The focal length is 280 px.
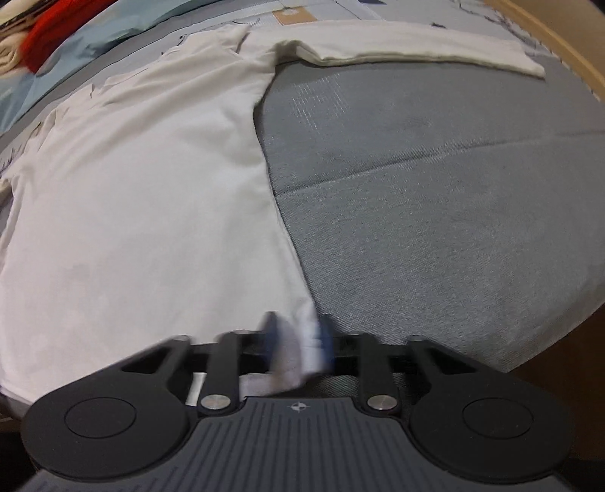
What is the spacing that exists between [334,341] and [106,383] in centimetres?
7.5

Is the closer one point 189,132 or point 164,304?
point 164,304

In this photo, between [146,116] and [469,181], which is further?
[146,116]

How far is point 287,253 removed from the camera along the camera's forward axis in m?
0.19

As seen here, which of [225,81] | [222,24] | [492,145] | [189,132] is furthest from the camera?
[222,24]

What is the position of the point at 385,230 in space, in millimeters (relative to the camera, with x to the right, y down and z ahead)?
(59, -16, 188)

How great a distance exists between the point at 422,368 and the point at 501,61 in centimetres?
45.7

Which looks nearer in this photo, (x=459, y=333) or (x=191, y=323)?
(x=459, y=333)

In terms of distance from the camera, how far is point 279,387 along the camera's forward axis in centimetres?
13.9

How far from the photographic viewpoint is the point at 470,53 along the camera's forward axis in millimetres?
275

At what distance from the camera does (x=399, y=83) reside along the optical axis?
25.2cm

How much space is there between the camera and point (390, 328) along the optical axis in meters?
0.16

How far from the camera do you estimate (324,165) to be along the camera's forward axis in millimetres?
216

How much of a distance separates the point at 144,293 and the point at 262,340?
0.14 m

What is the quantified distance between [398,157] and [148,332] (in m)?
0.23

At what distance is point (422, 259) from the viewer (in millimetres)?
176

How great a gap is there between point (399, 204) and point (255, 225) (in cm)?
10.5

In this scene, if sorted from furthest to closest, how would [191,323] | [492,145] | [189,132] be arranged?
1. [189,132]
2. [492,145]
3. [191,323]

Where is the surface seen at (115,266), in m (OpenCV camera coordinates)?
(-0.154, 0.011, 0.203)

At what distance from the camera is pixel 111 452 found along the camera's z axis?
0.04 m

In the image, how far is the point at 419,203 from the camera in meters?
0.19

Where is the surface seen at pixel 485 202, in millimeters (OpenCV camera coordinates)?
(147, -40, 186)

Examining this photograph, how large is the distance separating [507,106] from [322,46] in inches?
9.54
